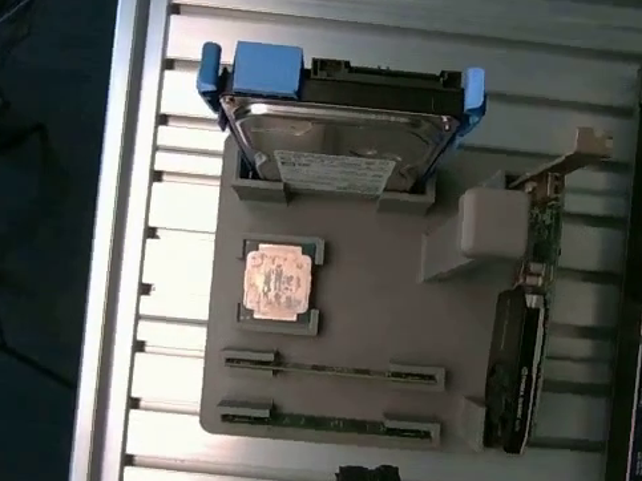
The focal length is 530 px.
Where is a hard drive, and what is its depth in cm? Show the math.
Position in the image: (328, 126)
Opposite edges: (211, 108), (461, 137)
Span in pixels = sqrt((461 - 211)^2 + (137 - 108)^2) = 252 px
Actual span ≈ 11.1 cm
Depth = focal length * actual span / span in pixels = 530 * 11.1 / 252 = 23.3 cm
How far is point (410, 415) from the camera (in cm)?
35.6
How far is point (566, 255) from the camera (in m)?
0.37
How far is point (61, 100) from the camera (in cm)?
118.0
